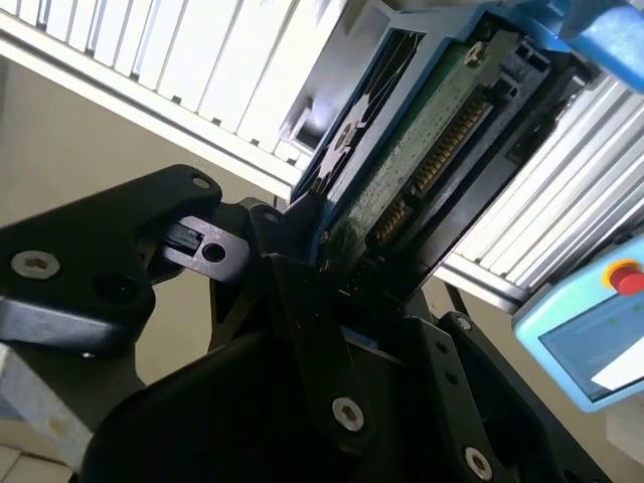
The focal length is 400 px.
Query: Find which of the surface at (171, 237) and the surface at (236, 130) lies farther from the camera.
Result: surface at (236, 130)
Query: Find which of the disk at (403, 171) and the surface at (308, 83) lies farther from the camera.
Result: surface at (308, 83)
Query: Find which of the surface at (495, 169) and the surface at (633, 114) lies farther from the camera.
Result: surface at (633, 114)
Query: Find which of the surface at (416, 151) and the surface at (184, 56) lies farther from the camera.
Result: surface at (184, 56)
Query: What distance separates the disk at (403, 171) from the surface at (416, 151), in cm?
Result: 0.6
